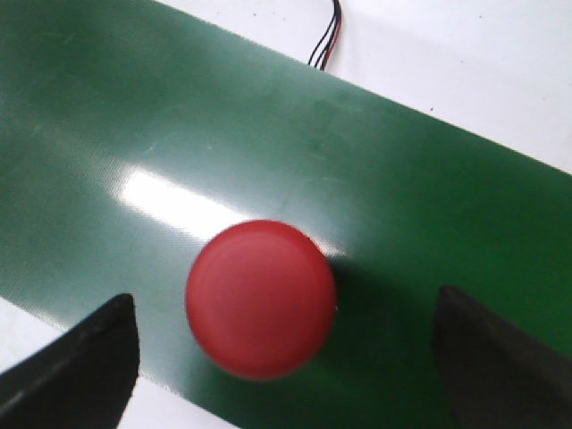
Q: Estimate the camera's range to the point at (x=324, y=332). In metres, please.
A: The point at (x=324, y=332) sits 0.107 m from the camera.
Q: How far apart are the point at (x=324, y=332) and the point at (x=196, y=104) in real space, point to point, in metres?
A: The point at (x=196, y=104) lies at a distance from the point at (x=324, y=332) of about 0.125 m.
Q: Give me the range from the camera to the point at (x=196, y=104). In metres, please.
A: Along the camera's viewing axis, the point at (x=196, y=104) is 0.195 m out.
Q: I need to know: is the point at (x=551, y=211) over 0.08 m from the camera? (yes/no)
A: yes
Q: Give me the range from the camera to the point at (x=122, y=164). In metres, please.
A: From the lens, the point at (x=122, y=164) is about 0.193 m away.
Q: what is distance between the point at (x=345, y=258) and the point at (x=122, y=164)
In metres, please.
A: The segment joining the point at (x=345, y=258) and the point at (x=122, y=164) has a length of 0.104 m.
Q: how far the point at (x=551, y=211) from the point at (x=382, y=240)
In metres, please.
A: The distance separating the point at (x=551, y=211) and the point at (x=382, y=240) is roughly 0.068 m.
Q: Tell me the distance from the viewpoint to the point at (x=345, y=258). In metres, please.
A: The estimated depth of the point at (x=345, y=258) from the camera is 0.180 m.
